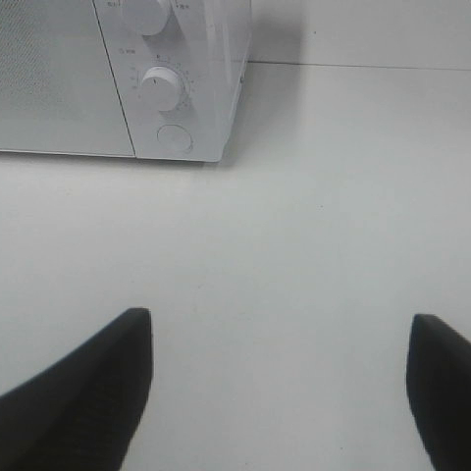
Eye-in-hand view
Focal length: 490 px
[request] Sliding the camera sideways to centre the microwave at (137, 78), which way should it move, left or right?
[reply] left
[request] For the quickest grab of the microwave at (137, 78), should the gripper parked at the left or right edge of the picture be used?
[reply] left
